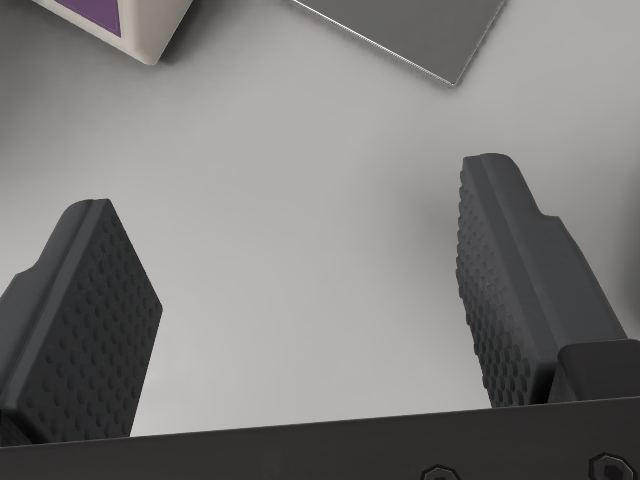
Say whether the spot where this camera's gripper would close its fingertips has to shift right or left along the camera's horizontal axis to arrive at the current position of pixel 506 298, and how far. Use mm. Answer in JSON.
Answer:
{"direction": "right", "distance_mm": 36}

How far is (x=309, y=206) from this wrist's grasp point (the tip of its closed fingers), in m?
0.128

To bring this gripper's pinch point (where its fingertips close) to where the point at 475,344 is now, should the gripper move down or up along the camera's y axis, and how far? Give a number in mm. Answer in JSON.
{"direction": "down", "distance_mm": 23}

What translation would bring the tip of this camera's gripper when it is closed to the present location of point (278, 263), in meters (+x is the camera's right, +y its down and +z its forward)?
(-0.014, 0.011, 0.127)

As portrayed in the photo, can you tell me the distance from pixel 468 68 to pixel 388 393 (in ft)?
0.506

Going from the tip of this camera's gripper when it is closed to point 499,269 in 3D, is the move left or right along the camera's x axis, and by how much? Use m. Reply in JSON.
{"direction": "right", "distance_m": 0.036}

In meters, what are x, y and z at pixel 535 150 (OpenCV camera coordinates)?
(0.098, -0.041, 0.251)

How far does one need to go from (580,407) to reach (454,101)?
21.2 cm

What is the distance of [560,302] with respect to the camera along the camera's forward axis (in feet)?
0.271

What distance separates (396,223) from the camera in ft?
0.835

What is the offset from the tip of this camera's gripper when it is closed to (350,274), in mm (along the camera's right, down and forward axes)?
(20, 16, 124)

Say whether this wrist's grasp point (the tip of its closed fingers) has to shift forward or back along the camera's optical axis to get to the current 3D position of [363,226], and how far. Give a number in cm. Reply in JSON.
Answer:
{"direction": "forward", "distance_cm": 12.4}

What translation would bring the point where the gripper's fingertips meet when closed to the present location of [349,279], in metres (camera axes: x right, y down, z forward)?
(0.019, 0.018, 0.124)

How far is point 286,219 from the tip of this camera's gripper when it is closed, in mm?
128

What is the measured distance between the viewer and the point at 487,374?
0.111 m

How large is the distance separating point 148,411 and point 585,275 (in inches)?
8.85

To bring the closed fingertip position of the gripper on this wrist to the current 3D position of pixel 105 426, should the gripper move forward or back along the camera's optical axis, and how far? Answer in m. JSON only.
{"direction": "back", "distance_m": 0.022}

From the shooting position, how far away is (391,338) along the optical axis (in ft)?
0.826

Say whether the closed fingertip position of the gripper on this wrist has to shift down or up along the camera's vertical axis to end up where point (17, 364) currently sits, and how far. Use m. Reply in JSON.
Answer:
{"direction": "down", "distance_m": 0.020}

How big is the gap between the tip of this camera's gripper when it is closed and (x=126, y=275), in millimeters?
40
